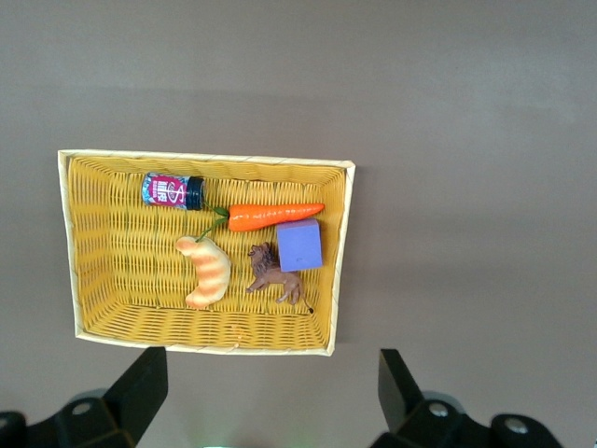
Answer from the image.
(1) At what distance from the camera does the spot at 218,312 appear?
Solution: 582 mm.
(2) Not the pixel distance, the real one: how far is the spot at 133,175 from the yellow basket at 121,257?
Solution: 132 mm.
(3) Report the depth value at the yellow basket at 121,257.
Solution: 563 mm.
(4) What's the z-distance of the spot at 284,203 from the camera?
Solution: 547 mm.
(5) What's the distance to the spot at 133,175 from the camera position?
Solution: 534 mm.
